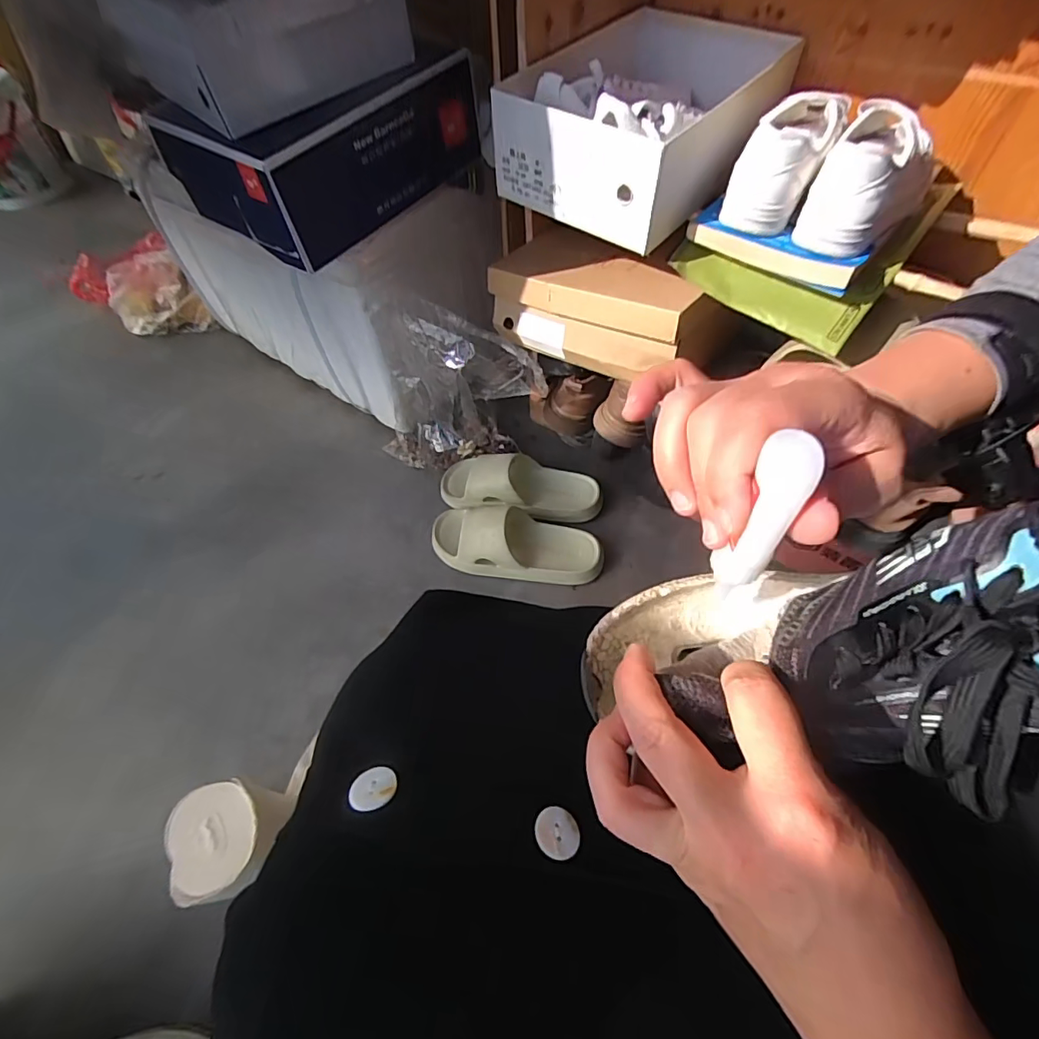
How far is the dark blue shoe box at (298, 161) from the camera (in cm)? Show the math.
Edges: (166, 168), (476, 100)
Actual size across the view ~ 38.9 cm
Size in pixels = sqrt((476 - 166)**2 + (168 - 100)**2) = 317 px
Focal length ~ 520 px
Depth = focal length * actual size / size in pixels = 520 * 38.9 / 317 = 63.8 cm
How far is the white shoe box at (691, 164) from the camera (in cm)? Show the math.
Edges: (490, 91), (789, 91)
Actual size across the view ~ 33.4 cm
Size in pixels = 789 - 490 = 299 px
Depth = focal length * actual size / size in pixels = 520 * 33.4 / 299 = 58.1 cm
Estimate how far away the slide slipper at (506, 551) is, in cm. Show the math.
Edges: (431, 534), (603, 554)
Actual size across the view ~ 25.9 cm
Size in pixels = sqrt((603 - 431)**2 + (554 - 534)**2) = 173 px
Depth = focal length * actual size / size in pixels = 520 * 25.9 / 173 = 77.8 cm
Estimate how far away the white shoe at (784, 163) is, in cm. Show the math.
Edges: (821, 91), (738, 231)
Actual size across the view ~ 15.6 cm
Size in pixels = sqrt((821 - 738)**2 + (231 - 91)**2) = 163 px
Depth = focal length * actual size / size in pixels = 520 * 15.6 / 163 = 49.8 cm
